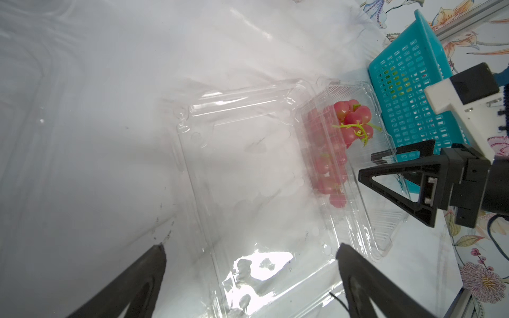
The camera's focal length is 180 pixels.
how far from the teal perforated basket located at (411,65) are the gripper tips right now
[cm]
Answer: ~43.3cm.
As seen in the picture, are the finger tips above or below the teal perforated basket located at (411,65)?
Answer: Below.
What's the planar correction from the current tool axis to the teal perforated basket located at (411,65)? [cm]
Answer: 29.7cm right, then 7.8cm up.
